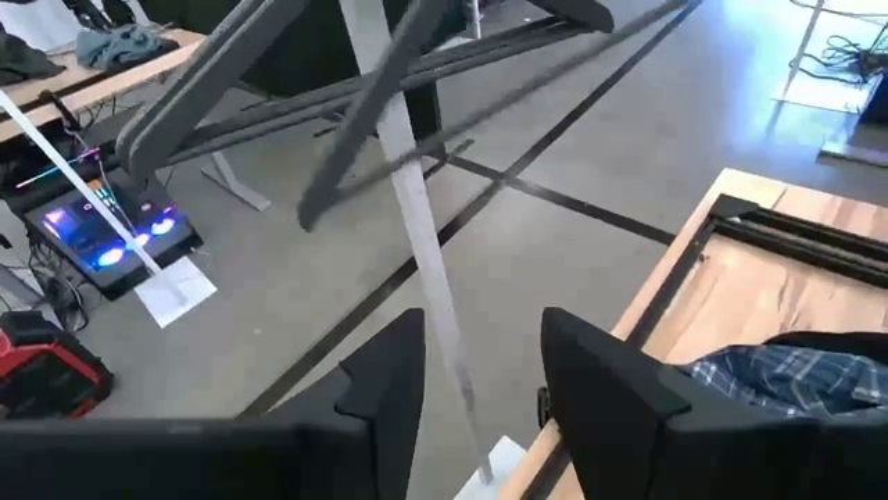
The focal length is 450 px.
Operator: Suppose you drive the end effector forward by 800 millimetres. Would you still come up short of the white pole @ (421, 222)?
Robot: No.
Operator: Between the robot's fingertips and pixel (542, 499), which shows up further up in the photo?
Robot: The robot's fingertips.
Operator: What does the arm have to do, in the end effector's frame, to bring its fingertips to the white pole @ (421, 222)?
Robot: Left by 42 millimetres; down by 87 millimetres; forward by 397 millimetres.
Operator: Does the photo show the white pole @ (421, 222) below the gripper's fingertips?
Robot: No.
